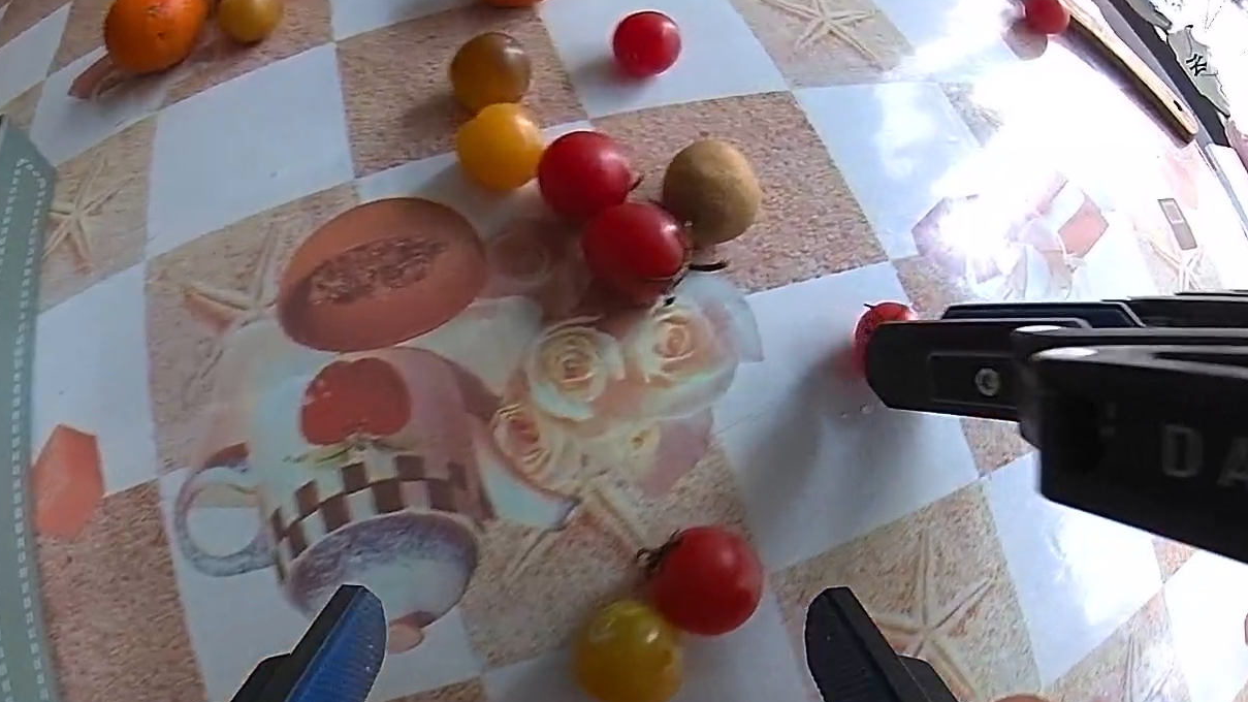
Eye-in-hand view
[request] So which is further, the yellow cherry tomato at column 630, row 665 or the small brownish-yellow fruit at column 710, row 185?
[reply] the small brownish-yellow fruit
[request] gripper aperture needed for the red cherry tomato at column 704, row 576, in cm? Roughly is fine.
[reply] 2 cm
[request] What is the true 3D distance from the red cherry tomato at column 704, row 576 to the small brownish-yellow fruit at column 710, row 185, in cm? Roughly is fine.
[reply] 8 cm
